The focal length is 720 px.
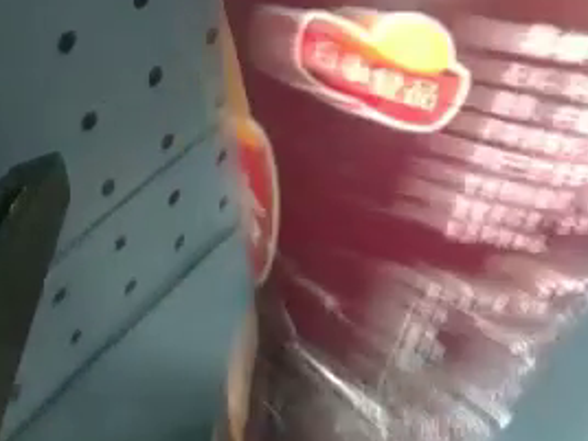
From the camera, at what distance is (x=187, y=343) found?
0.816ft

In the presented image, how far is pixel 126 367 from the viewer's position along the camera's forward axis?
0.24 m

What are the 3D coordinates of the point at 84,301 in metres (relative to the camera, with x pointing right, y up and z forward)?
(-0.067, -0.026, 0.228)

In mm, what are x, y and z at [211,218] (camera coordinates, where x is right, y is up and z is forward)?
(-31, 1, 269)

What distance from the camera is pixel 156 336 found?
24.8cm

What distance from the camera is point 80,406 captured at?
231 millimetres

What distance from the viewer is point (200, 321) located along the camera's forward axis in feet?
0.83

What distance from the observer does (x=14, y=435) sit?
8.78 inches

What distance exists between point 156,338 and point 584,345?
0.15 meters

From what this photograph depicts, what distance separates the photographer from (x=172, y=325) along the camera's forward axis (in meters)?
0.25

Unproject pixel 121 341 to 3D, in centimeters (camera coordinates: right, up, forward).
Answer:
(-5.9, -4.1, 24.5)

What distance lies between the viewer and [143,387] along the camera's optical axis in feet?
0.78

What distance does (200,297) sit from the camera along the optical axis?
26.0 cm
